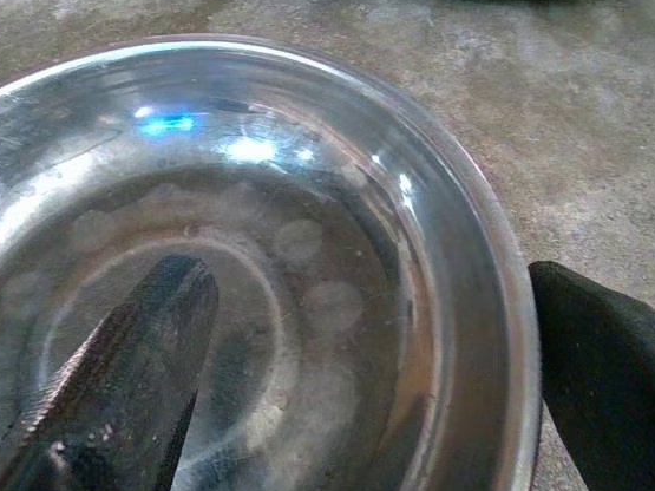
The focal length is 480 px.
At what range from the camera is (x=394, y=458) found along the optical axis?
10.4 centimetres

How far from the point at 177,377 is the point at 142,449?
0.014 m

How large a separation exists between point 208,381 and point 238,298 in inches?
0.93

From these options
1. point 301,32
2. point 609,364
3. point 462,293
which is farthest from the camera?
point 301,32

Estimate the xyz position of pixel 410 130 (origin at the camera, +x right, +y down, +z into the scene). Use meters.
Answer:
(0.021, -0.029, 0.120)

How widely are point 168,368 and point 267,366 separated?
53 millimetres

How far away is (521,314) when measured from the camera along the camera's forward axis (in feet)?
0.290

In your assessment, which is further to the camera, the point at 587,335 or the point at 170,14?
the point at 170,14

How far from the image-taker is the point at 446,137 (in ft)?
0.382

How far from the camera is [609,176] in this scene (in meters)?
0.144

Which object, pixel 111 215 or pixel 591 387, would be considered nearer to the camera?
pixel 591 387

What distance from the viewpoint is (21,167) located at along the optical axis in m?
0.135

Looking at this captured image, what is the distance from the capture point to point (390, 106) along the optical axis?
12.2 cm

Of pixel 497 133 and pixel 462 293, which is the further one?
pixel 497 133

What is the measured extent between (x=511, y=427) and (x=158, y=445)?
0.056 m

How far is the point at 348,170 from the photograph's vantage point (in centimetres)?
13.6

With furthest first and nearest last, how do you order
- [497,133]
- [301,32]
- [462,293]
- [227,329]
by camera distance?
[301,32] > [497,133] > [227,329] > [462,293]

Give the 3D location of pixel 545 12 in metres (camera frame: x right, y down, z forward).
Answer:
(0.084, -0.089, 0.182)

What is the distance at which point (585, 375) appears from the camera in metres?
0.078

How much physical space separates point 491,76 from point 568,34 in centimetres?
3.8

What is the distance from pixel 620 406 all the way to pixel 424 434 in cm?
4.1

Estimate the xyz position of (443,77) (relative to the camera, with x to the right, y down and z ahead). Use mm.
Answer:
(41, -59, 168)

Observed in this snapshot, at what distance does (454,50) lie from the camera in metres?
0.174
